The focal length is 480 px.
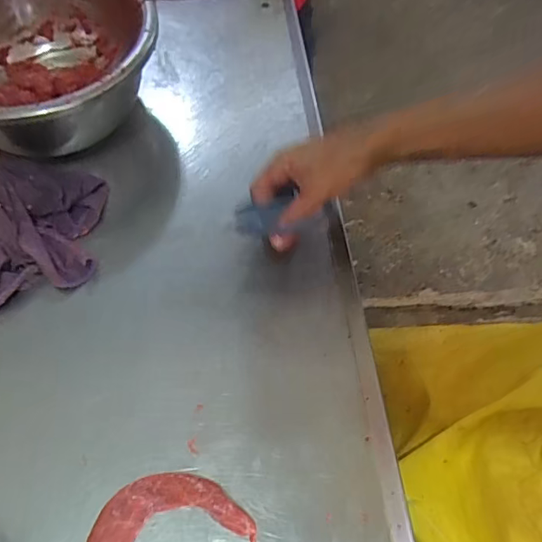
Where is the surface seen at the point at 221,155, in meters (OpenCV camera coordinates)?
(-0.068, -0.146, 0.670)

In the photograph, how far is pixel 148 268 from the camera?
521mm

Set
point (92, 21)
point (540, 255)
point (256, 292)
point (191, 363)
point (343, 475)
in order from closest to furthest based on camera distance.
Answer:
point (343, 475) → point (191, 363) → point (256, 292) → point (92, 21) → point (540, 255)

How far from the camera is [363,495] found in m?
0.404

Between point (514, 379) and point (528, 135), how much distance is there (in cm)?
22.4

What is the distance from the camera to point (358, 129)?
502mm

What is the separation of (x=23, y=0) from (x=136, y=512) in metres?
0.650

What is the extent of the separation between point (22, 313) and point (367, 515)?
1.336 feet

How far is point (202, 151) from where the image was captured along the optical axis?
0.662 m

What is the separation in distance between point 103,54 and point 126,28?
0.187 ft

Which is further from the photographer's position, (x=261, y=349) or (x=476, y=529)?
(x=261, y=349)

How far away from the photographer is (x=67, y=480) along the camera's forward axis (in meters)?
0.401

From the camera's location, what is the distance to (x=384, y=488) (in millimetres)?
407

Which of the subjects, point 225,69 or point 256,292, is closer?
point 256,292

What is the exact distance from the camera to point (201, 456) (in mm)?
418

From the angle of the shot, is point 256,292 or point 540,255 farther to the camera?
point 540,255

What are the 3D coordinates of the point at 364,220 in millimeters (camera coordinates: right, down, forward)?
(304, -150, 1695)

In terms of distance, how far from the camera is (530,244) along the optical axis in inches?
64.45

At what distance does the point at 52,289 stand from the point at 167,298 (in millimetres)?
130

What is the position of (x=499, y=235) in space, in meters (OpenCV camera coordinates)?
(0.722, -0.094, 1.658)

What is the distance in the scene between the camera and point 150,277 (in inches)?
20.36

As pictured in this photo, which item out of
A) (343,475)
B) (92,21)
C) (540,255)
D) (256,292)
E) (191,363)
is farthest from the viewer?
(540,255)
